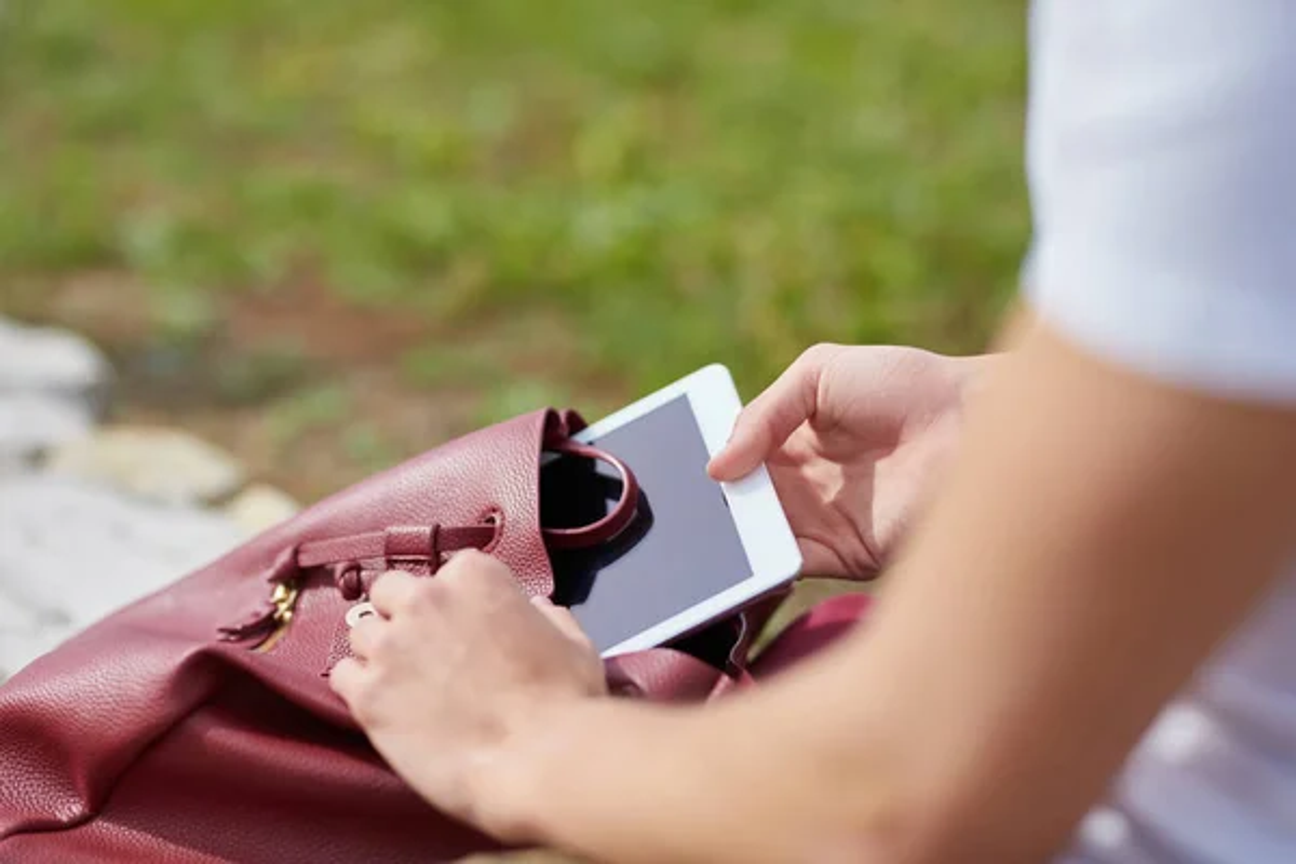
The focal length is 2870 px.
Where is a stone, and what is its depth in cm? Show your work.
Pixel: (152, 465)
Edge pixels: (52, 452), (243, 476)
Apparent span = √((243 − 52)² + (476 − 452)²) = 193 px
True span ≈ 13.0 cm
Depth = focal length × true span ÷ apparent span = 2870 × 13.0 ÷ 193 = 193.3 cm
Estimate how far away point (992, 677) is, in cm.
90.5
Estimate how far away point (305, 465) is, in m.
2.011
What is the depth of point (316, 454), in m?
2.031
